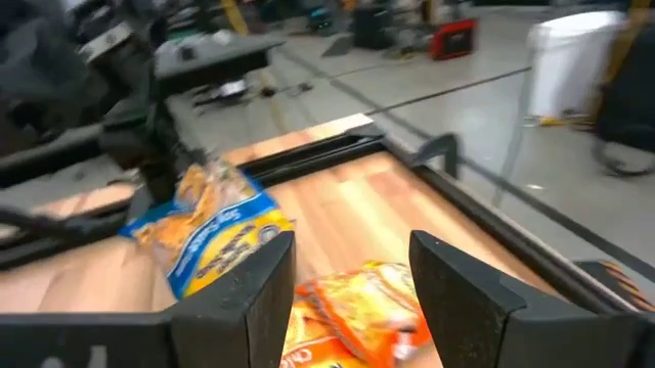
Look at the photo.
Prompt: What distance is the packet at (201, 231) from the camera at? I need it in centimetres.
Response: 30.2 cm

Prompt: Relative to the hand, does the packet at (201, 231) fall on the left or right?
Response: Left

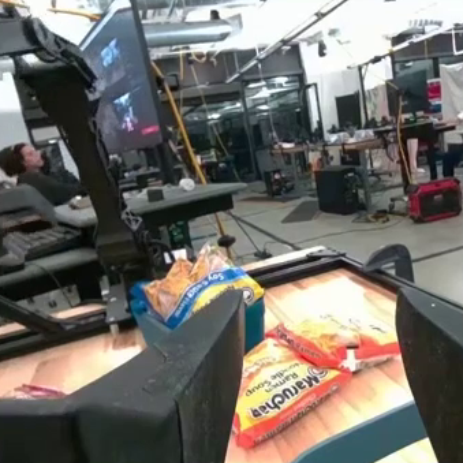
Prompt: What distance is the packet at (284, 388) from the camera at? I need it in centimetres.
Response: 41.9 cm

Prompt: Relative to the hand, does the packet at (284, 388) fall on the left or right?
Response: Left

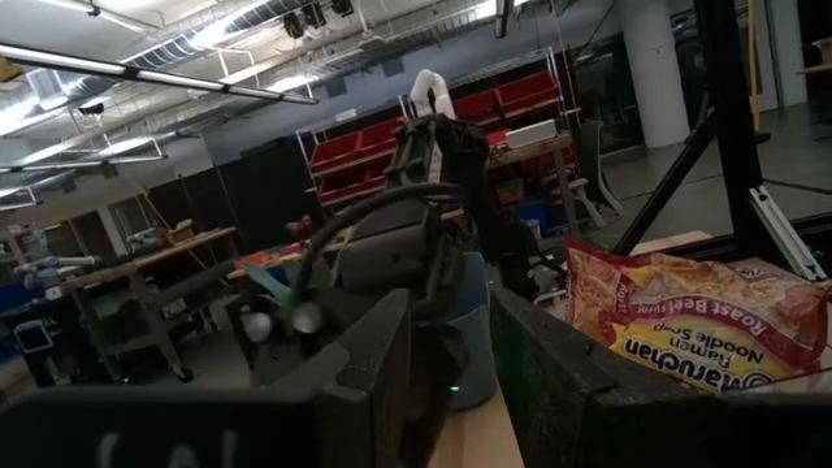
Prompt: What distance is the packet from the camera at? I need it in centimetres.
Response: 29.5 cm

Prompt: Relative to the hand, does the packet fall on the left or right?
Response: Right

